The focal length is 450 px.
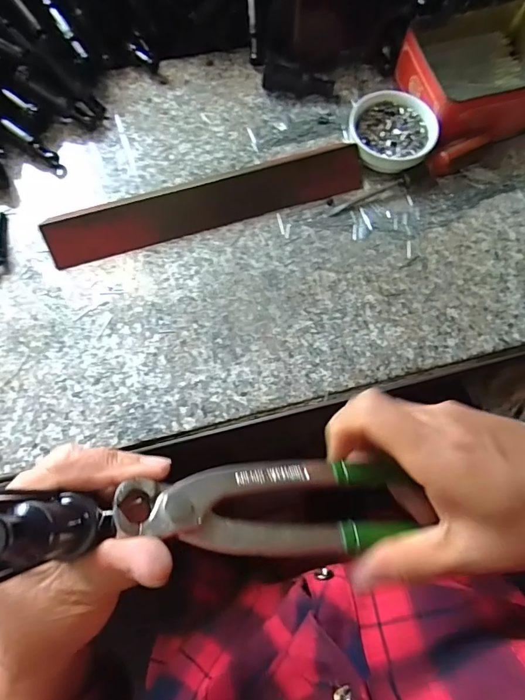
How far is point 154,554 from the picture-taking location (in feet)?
0.530

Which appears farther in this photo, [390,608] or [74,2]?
[74,2]

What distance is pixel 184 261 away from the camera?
363mm

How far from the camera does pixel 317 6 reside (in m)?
0.687

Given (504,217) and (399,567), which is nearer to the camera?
(399,567)

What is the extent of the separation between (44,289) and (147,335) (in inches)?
3.66

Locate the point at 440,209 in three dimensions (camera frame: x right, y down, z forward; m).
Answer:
(0.152, -0.120, 0.385)

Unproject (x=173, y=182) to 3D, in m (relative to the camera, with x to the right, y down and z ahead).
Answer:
(-0.077, -0.145, 0.389)

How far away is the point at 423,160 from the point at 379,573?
0.327 meters

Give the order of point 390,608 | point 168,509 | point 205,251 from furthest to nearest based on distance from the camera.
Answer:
1. point 205,251
2. point 390,608
3. point 168,509

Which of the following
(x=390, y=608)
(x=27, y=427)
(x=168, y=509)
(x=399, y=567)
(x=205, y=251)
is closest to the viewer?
(x=168, y=509)

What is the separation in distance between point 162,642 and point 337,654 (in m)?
0.228

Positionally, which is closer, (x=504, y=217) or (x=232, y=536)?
(x=232, y=536)

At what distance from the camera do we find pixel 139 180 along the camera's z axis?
0.395m

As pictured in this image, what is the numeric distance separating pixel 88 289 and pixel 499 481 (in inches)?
12.02

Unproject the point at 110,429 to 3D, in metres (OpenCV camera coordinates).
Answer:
(-0.108, 0.056, 0.318)

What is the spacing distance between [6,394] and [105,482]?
18.9 cm

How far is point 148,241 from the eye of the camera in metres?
0.369

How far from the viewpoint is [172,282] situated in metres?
0.357

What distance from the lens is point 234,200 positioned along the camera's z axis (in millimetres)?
370

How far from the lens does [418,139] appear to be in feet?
1.256

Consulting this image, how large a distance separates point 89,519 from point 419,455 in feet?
0.456

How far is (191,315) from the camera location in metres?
0.348
